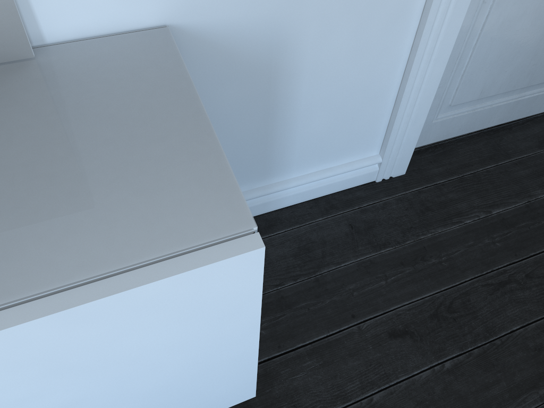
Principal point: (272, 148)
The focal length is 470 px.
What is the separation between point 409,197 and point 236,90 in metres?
0.79

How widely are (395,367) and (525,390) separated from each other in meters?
0.33

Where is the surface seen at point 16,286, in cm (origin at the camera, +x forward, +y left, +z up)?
(835, 455, -246)

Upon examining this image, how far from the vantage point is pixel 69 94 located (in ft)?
30.7

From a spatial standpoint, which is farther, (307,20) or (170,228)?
(170,228)

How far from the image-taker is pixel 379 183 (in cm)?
165

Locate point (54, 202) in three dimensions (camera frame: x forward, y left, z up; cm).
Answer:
(906, 420, -104)

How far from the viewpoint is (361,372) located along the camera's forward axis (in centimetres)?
120

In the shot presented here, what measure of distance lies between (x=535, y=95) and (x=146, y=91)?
30.1ft

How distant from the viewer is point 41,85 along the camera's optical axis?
29.7 feet

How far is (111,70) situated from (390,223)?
923 cm

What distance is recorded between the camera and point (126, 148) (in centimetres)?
990

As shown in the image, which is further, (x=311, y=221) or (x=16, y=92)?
(x=16, y=92)

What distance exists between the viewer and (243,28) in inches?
40.7

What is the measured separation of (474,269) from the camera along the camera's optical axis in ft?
4.68

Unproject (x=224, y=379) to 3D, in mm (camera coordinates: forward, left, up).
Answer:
(885, 90, -437)

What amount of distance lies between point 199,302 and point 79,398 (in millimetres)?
265

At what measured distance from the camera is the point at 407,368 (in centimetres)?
121

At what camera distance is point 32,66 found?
891 cm

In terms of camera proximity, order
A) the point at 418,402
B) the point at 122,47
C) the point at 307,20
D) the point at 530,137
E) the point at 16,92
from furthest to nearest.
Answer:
the point at 122,47, the point at 16,92, the point at 530,137, the point at 418,402, the point at 307,20

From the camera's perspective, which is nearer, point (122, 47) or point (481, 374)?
point (481, 374)

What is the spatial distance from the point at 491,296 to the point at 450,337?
0.64 feet

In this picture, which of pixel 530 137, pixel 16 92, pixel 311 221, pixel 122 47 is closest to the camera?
pixel 311 221
